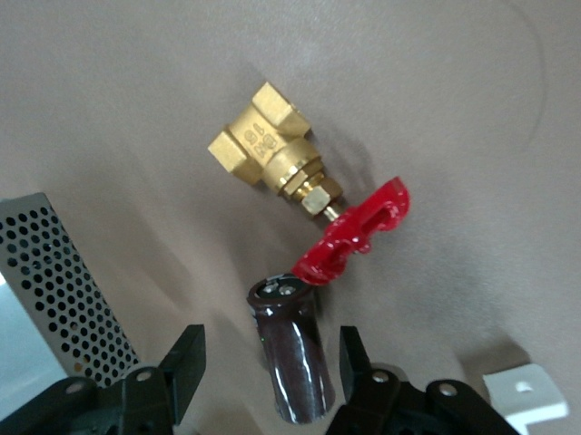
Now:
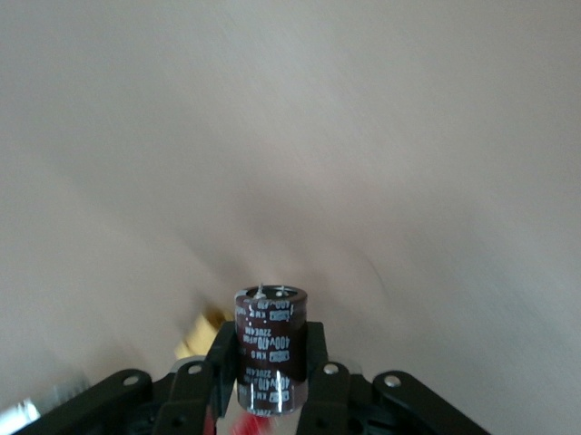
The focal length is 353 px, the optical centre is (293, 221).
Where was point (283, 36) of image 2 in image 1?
out of view
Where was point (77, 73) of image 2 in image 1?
out of view
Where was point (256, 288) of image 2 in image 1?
moved
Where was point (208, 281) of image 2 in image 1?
[266, 43]
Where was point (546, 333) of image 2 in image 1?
out of view
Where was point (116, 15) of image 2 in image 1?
out of view
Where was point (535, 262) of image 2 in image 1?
out of view
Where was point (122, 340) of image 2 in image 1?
[109, 136]
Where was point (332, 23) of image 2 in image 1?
out of view
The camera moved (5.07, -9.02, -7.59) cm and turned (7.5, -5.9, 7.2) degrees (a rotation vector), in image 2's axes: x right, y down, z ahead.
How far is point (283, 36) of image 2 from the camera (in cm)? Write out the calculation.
In image 1: out of view, so can't triangulate
Depth ≈ 19.4 cm
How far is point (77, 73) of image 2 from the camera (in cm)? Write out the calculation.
In image 1: out of view, so can't triangulate
Depth ≈ 21.7 cm
